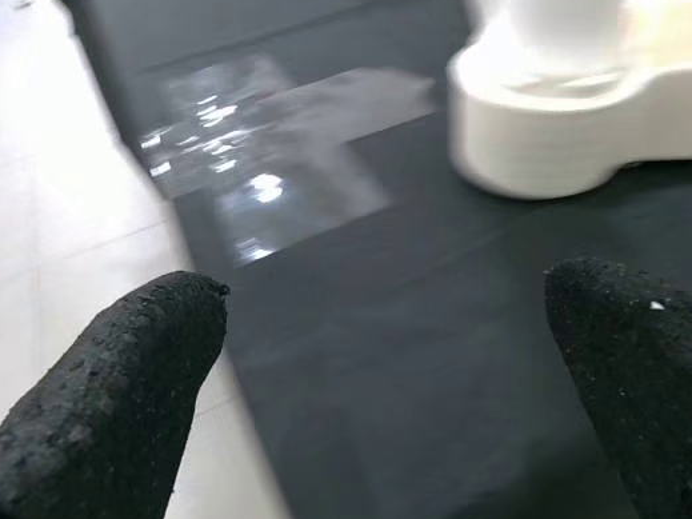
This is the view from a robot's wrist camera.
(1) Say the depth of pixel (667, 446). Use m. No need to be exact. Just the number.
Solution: 0.07
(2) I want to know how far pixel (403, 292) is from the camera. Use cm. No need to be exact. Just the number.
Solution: 21
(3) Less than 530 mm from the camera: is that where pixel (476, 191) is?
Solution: Yes.
